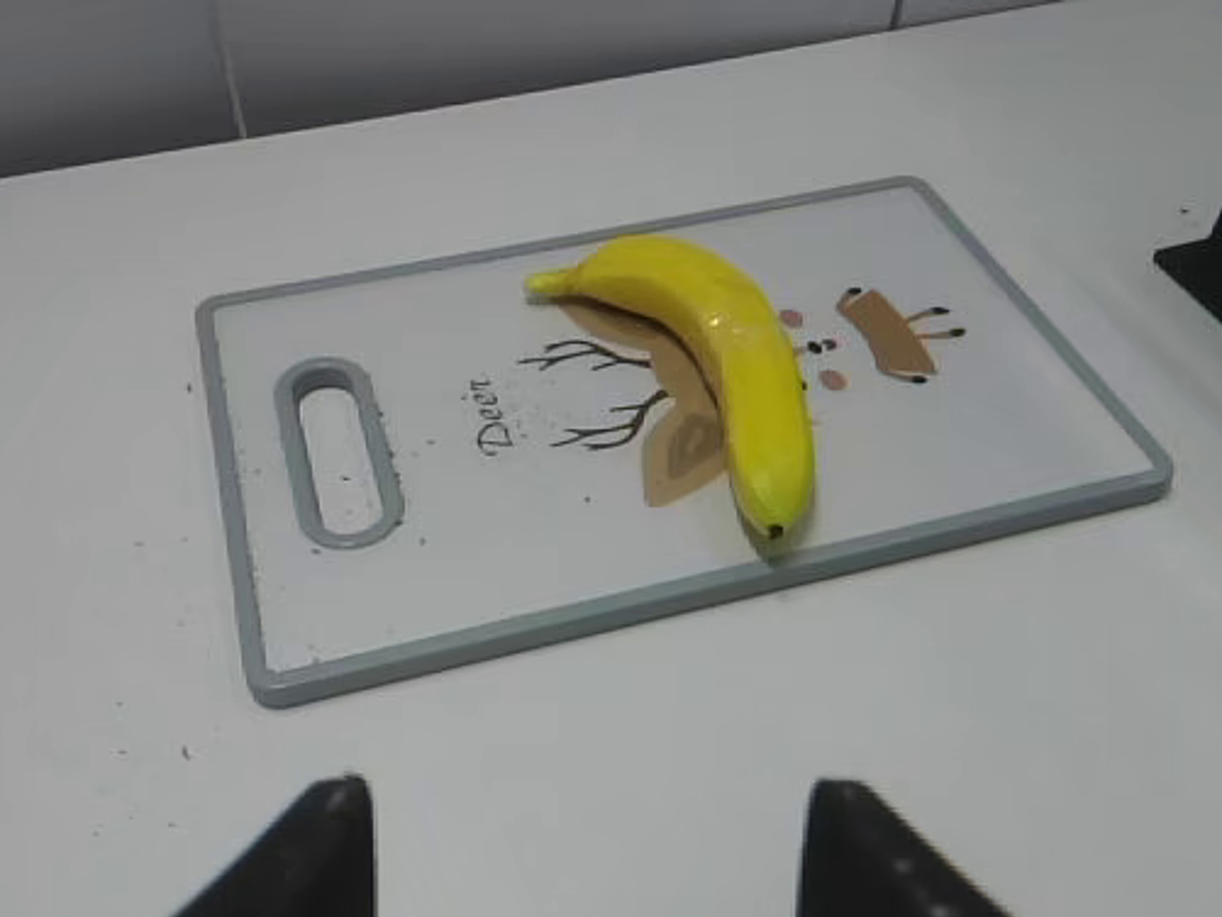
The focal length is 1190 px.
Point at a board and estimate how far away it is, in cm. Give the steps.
Position in the image: (469, 474)
Edges: (222, 508), (1043, 315)
Apparent size = √((1043 − 222)² + (508 − 315)²) = 843 px
Actual size ≈ 36.4 cm
Distance from the camera = focal length × actual size ÷ apparent size = 1190 × 36.4 ÷ 843 = 51.4 cm
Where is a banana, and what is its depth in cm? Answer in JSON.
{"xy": [674, 281], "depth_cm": 50.7}
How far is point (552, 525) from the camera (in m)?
0.46
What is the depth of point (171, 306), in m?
0.55
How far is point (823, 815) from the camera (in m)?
0.11
